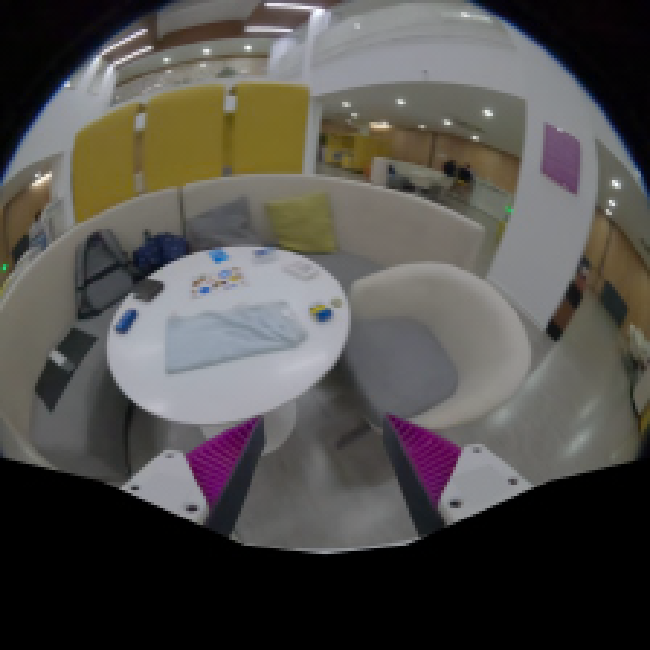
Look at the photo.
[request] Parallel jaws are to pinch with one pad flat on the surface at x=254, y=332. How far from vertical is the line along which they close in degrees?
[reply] 6 degrees
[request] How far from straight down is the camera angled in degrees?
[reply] 48 degrees
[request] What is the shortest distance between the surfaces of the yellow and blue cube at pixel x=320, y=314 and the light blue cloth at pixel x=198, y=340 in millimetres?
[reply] 53 mm
